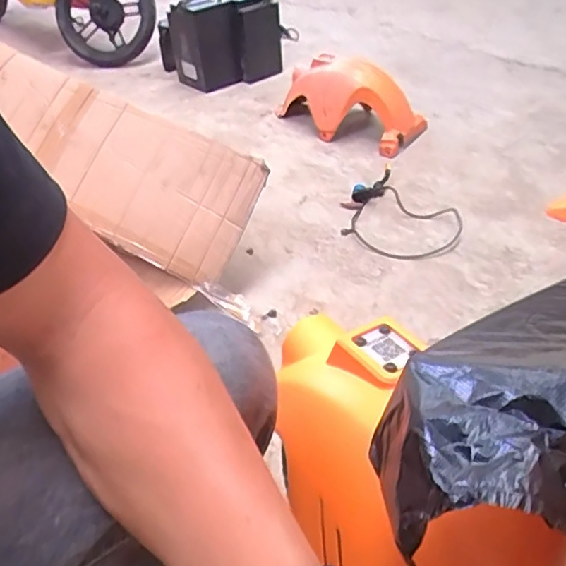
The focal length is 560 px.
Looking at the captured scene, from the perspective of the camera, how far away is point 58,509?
0.999ft

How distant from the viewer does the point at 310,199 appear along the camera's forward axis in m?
1.360

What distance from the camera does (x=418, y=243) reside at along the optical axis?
117.9 cm

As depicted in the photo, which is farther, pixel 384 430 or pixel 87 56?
pixel 87 56

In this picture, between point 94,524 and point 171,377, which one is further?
point 94,524

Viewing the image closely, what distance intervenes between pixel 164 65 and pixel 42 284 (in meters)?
1.998

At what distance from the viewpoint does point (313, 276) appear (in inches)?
44.92

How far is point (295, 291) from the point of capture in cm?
109.0

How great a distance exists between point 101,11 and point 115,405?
89.59 inches

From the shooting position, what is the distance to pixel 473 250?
3.720ft

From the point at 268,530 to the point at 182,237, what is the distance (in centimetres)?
83.4

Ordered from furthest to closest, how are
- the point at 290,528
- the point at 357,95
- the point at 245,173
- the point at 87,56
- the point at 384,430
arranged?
1. the point at 87,56
2. the point at 357,95
3. the point at 245,173
4. the point at 384,430
5. the point at 290,528

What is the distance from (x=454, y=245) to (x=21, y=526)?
99.6 centimetres

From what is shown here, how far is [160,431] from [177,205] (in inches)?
32.61

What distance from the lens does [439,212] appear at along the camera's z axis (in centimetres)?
119.4

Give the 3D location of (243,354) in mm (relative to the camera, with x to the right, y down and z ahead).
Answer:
(-25, 45, 354)

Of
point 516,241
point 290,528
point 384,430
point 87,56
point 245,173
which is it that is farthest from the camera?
point 87,56

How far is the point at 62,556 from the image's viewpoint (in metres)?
0.304

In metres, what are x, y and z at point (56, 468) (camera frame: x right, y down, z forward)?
(-0.125, 0.102, 0.307)

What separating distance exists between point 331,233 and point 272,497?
992 mm

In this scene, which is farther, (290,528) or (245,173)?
(245,173)

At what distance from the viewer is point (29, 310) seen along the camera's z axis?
0.860 ft

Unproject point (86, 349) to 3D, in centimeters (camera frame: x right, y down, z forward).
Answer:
(-9.4, 3.2, 26.5)
